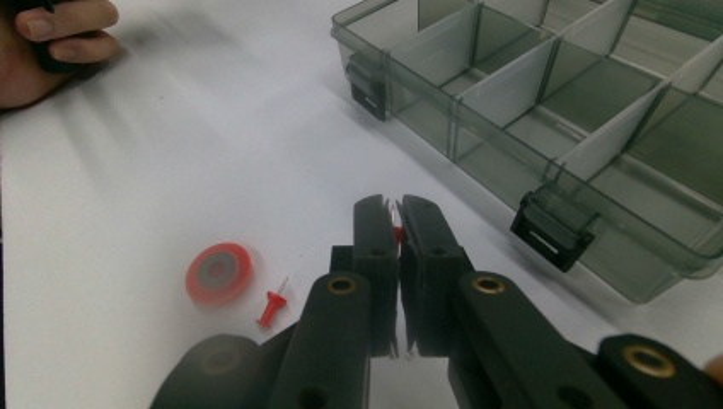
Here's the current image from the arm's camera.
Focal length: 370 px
**Which vertical rule-of-thirds line is the red disc nearer to: right or left?**
left

**In a top-bottom mirrored copy of this photo, which side shows the red disc, left or right?**
left

**If the compartment box at (558, 91) had to be moved to sit on the centre marker, should it go left or right?**
left

